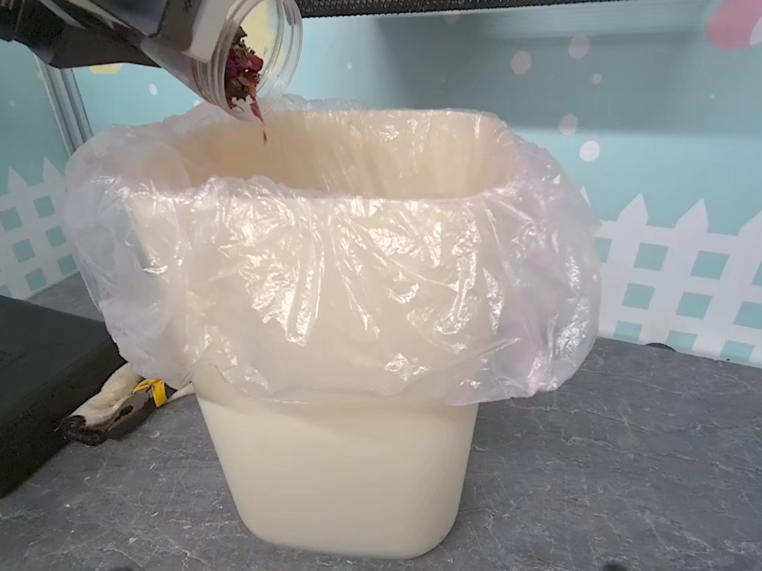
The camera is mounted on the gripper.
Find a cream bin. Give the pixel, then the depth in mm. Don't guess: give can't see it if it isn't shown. (340, 469), 285 millimetres
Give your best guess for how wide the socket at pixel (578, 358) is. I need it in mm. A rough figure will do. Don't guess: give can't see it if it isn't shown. can't see it
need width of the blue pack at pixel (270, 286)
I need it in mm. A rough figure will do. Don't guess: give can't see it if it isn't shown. can't see it
